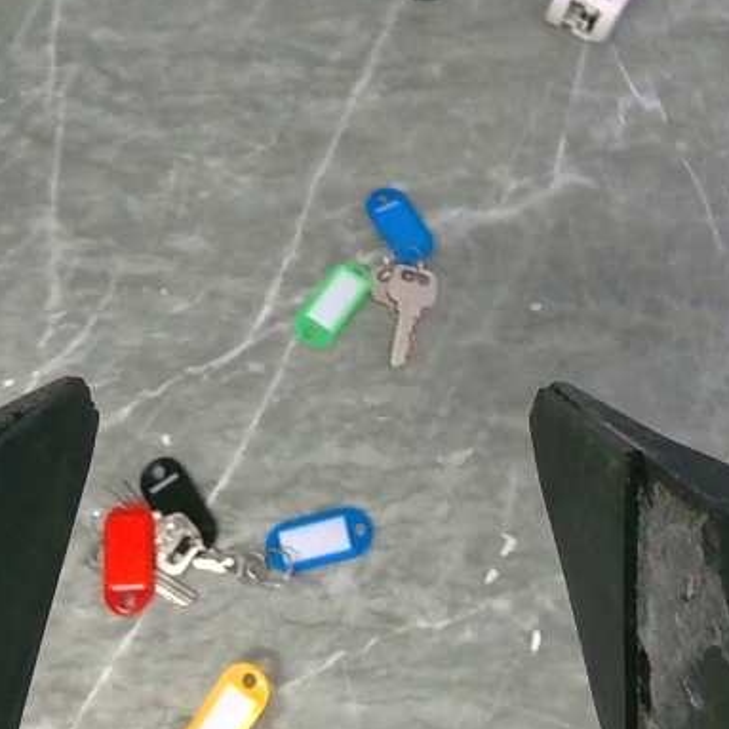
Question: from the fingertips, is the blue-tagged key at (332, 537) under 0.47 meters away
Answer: Yes.

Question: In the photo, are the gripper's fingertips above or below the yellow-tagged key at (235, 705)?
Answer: Above.

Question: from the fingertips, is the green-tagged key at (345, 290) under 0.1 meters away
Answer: No.

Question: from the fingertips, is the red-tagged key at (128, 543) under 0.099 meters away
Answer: No.

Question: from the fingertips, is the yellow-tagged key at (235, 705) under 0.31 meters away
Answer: Yes.

